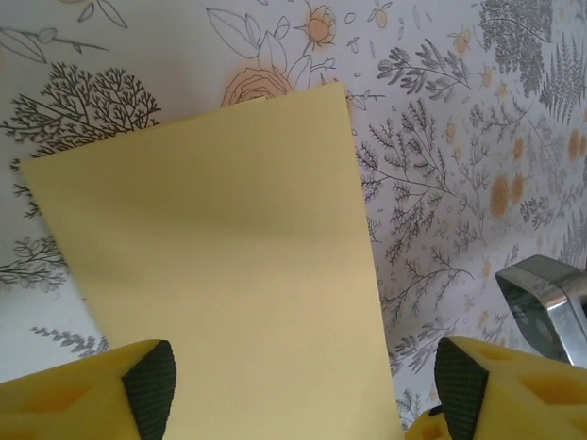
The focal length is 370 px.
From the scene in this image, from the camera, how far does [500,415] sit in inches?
2.53

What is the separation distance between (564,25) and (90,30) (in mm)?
460

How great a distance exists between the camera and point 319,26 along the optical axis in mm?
173

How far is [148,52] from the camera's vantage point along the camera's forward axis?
0.13m

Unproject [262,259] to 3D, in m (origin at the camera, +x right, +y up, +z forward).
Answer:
(-0.012, -0.015, 0.141)

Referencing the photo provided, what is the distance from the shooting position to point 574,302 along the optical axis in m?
0.14

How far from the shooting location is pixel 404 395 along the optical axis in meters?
0.26

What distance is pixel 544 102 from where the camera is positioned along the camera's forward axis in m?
0.37

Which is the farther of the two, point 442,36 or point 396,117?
point 442,36

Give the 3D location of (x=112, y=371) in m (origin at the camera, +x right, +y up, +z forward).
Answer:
(-0.036, -0.030, 0.073)

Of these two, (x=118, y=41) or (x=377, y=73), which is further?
(x=377, y=73)

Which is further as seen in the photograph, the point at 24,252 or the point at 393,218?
the point at 393,218

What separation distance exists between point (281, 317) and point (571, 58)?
46.7cm

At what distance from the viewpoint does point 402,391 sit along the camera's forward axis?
26.1 cm

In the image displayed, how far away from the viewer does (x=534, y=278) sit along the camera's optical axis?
0.15 meters

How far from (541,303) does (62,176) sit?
6.97 inches

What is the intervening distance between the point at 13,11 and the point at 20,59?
0.042 ft

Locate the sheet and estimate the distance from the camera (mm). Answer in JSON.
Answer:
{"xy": [220, 267], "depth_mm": 138}
